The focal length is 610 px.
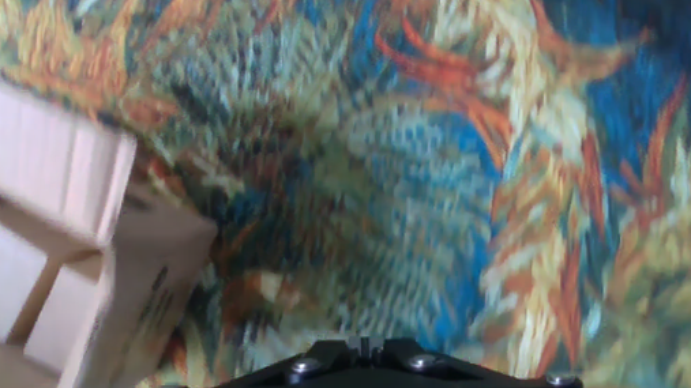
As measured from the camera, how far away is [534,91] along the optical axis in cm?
40.6

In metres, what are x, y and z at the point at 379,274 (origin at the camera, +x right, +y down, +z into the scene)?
(0.023, 0.055, 0.420)

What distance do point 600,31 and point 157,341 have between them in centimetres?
35.4

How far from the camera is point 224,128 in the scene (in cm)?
43.3

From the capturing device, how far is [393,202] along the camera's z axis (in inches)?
16.38

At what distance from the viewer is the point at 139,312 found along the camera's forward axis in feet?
1.127

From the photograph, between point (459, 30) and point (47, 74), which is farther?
point (47, 74)

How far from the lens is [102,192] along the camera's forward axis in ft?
0.922

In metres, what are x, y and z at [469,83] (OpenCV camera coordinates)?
(0.084, -0.075, 0.411)

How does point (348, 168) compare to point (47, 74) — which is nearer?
point (348, 168)

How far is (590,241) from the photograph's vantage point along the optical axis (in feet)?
1.317

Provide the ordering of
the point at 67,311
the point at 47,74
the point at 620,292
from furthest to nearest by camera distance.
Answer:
the point at 47,74 → the point at 620,292 → the point at 67,311

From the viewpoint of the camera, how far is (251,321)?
431mm

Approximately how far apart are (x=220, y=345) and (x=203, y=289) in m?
0.040

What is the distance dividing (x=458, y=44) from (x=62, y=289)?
0.960 ft

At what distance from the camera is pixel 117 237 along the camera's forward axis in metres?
0.314

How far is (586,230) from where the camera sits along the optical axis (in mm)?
402

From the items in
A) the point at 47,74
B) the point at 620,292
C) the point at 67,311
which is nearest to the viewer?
the point at 67,311

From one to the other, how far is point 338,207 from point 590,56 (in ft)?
0.646

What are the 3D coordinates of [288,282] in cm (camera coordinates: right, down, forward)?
(-3.9, 6.1, 42.8)

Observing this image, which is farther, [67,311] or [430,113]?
[430,113]

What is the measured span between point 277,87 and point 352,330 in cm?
17.4

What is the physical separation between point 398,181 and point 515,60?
0.372 feet
